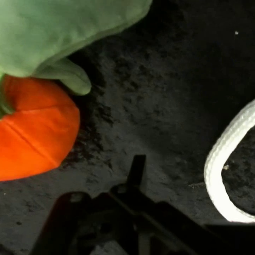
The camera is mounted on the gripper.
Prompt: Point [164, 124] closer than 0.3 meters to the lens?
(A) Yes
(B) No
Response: A

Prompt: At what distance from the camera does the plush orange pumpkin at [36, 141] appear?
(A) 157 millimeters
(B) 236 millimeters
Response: A

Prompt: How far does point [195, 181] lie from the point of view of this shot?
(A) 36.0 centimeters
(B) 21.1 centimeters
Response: B

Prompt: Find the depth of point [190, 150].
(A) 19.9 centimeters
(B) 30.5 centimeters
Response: A

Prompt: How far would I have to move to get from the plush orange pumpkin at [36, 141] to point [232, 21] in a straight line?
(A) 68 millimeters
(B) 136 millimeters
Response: B

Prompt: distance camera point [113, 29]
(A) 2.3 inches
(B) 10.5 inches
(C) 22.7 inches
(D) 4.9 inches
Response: D

